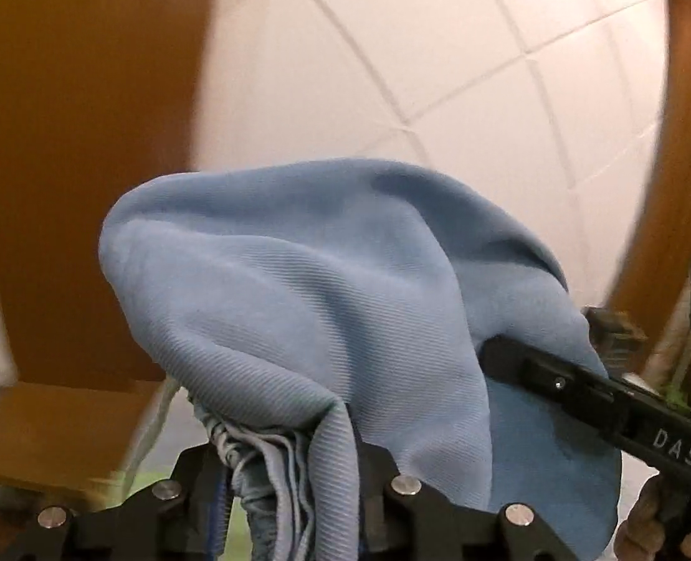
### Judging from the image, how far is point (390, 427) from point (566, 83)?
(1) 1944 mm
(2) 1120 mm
2

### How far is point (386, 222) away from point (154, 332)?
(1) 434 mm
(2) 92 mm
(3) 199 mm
2

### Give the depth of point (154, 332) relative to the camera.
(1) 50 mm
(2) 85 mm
2

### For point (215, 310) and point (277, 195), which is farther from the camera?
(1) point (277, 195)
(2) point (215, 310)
1

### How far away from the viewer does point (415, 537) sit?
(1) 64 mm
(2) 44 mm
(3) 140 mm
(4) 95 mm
1

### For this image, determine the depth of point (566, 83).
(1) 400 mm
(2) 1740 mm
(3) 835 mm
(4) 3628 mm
3

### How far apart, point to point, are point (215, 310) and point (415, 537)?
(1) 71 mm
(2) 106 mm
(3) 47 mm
1

